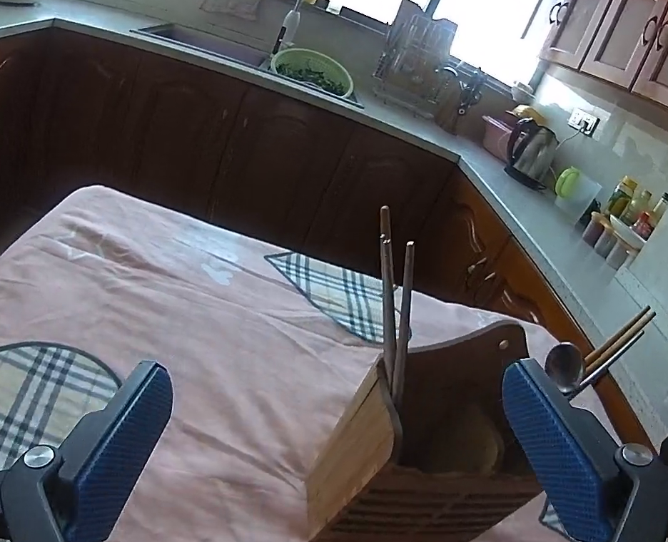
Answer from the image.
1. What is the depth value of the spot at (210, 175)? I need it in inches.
58 in
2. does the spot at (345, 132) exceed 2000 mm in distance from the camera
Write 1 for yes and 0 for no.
0
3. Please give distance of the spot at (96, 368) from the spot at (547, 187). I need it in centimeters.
181 cm
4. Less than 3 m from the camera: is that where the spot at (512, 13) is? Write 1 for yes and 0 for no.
1
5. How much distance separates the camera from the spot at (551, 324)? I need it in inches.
35 in
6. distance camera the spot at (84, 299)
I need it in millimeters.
380 mm
